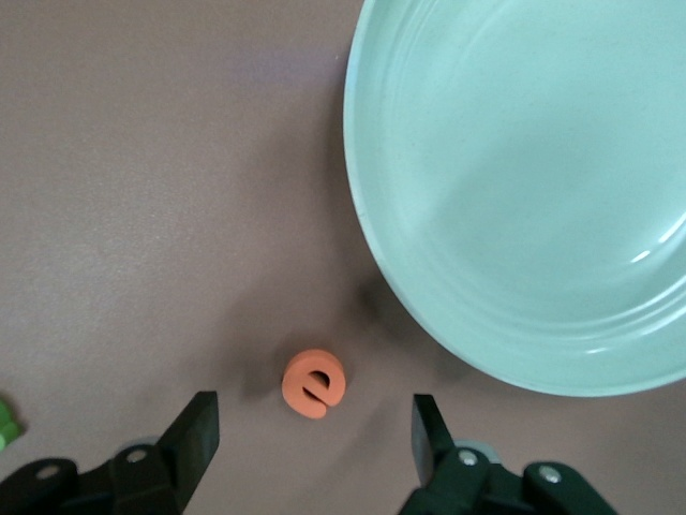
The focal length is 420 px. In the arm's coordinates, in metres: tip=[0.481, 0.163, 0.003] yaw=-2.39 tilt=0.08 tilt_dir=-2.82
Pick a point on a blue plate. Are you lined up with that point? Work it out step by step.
Blue plate: pixel (516, 128)
Where the gripper would land: (318, 401)
Gap right in the picture ≈ 0.079 m
Gap up in the picture ≈ 0.110 m
Picture right, in the arm's axes = (cos(yaw), sin(yaw)) = (cos(-2.39), sin(-2.39)) = (-0.731, -0.683)
Picture up, in the arm's axes = (-sin(yaw), cos(yaw)) = (0.683, -0.731)
Move = gap right × picture right + gap up × picture up = 0.079 × (-0.731, -0.683) + 0.110 × (0.683, -0.731) = (0.017, -0.134) m
Target = tip + move = (0.481, 0.163) + (0.017, -0.134) = (0.498, 0.029) m
Length of the move = √(0.017² + (-0.134)²) = 0.135 m
Lined up (within 0.02 m)? 0.135 ≥ 0.02, so no
